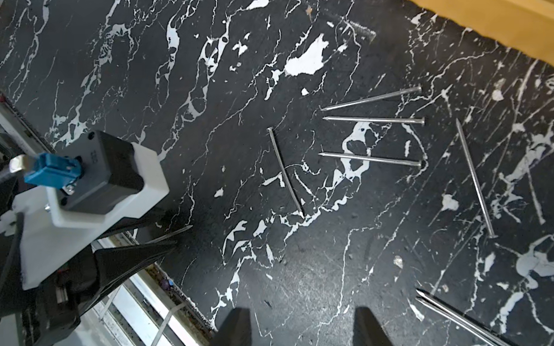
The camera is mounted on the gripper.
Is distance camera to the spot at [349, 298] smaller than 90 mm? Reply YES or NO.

NO

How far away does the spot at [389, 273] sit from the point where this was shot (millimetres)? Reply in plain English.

The estimated depth of the spot at [389, 273] from the camera is 212 mm.

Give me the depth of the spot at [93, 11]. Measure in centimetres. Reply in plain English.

Along the camera's viewing axis, the spot at [93, 11] is 36.4 cm out.

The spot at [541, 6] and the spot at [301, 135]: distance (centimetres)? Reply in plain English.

A string stretched from the spot at [541, 6] to the spot at [301, 135] would measure 16.3 cm.

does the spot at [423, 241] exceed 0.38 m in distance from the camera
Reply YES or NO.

NO

